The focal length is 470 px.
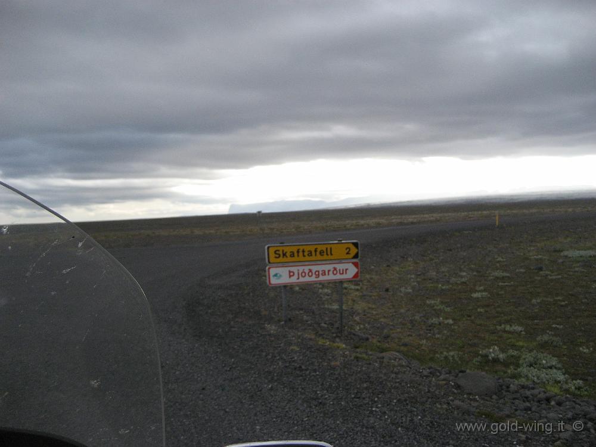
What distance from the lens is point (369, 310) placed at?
1098cm

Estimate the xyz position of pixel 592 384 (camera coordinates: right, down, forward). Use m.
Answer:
(3.84, 2.10, 6.20)

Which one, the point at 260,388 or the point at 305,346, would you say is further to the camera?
the point at 305,346

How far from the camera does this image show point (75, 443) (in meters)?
1.63

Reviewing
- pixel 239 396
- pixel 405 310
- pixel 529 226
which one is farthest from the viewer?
pixel 529 226

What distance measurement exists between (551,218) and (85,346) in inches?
1694

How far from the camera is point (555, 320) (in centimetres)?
946

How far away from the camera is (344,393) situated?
530 centimetres

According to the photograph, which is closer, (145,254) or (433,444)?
(433,444)

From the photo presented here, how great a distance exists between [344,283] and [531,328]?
6200 millimetres

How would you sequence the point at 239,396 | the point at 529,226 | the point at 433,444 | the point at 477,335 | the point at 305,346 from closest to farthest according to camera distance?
1. the point at 433,444
2. the point at 239,396
3. the point at 305,346
4. the point at 477,335
5. the point at 529,226

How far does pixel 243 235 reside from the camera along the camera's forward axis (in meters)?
38.8

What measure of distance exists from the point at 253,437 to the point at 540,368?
4.64m

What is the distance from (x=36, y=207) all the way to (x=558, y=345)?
27.6 ft

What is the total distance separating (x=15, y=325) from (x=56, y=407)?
0.32 m

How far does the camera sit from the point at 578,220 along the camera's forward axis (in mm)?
35844

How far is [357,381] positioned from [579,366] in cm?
357

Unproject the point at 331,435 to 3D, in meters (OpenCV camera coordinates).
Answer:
(0.30, 1.91, 4.27)

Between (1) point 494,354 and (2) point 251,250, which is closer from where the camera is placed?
(1) point 494,354

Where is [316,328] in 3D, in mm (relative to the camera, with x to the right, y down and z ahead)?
(344, 1980, 8977)

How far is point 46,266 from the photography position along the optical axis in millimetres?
1759

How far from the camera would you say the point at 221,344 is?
7523mm

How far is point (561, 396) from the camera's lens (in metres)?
5.43
